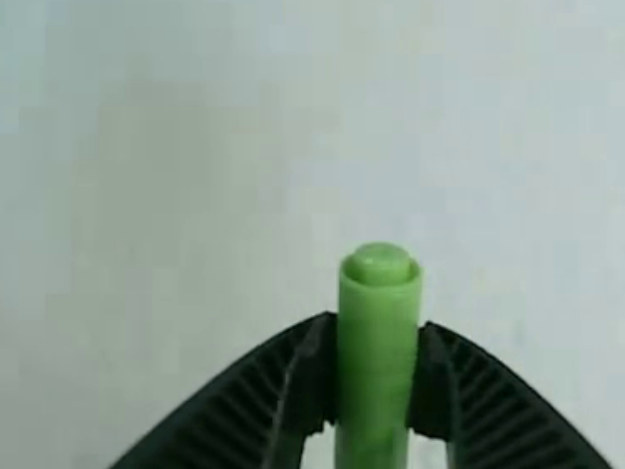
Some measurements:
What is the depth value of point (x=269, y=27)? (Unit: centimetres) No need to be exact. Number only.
34
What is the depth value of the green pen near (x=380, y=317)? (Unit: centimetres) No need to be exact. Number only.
12
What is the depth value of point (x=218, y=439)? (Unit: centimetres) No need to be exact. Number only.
10
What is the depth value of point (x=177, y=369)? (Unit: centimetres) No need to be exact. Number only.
32
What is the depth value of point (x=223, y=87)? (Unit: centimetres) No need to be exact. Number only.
34
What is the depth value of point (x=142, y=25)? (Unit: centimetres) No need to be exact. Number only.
35
